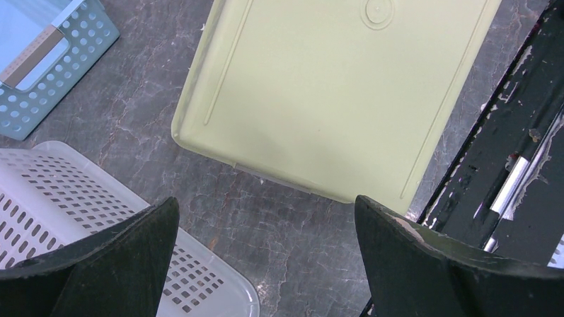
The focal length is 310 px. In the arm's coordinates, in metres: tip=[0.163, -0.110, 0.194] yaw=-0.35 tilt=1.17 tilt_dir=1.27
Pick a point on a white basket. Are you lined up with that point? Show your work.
White basket: pixel (44, 199)
Going straight down, the gripper lands at: (288, 231)
Error right in the image ≈ -0.207 m
Error up in the image ≈ 0.025 m
Image right, in the arm's axes = (cos(yaw), sin(yaw)) = (cos(-0.35), sin(-0.35)) = (0.939, -0.343)
Image up, in the arm's axes = (-sin(yaw), cos(yaw)) = (0.343, 0.939)
Move = error right * image right + error up * image up = -0.207 * (0.939, -0.343) + 0.025 * (0.343, 0.939) = (-0.186, 0.094) m
Target = tip + move = (0.163, -0.110) + (-0.186, 0.094) = (-0.023, -0.016) m
Distance to move = sqrt((-0.186)^2 + 0.094^2) = 0.208 m
Lined up (within 0.02 m)? 0.208 >= 0.02, so no
